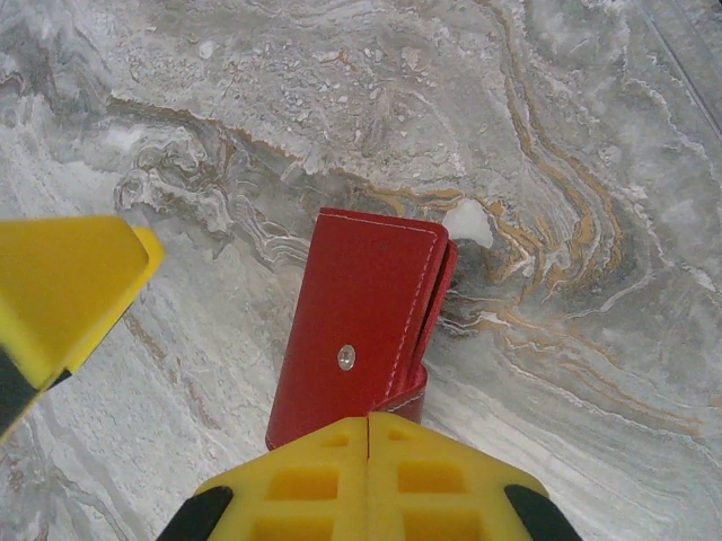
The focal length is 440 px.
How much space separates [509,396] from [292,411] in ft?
0.265

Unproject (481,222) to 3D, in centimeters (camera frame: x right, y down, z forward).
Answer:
(4.5, -1.9, 16.9)

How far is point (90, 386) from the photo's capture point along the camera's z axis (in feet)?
0.926

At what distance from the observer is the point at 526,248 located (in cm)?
16.0

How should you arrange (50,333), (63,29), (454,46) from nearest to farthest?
(50,333)
(454,46)
(63,29)

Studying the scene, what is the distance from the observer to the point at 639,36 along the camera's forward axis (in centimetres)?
14.6

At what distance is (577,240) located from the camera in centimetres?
15.3

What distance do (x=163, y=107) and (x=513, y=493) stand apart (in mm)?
273

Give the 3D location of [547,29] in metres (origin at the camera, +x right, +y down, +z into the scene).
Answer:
(0.068, -0.088, 0.159)

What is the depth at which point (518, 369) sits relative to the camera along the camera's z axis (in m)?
0.160

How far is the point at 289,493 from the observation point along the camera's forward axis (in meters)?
0.072

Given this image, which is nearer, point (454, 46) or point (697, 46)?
point (697, 46)

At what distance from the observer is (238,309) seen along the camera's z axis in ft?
0.737

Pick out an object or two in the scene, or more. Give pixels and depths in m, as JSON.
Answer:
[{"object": "card holder", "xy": [361, 327], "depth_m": 0.150}]

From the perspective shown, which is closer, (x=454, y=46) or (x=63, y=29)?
(x=454, y=46)

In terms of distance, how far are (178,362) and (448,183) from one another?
176 mm

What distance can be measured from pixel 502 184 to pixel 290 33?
13.2 cm

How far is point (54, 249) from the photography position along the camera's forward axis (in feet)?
0.299
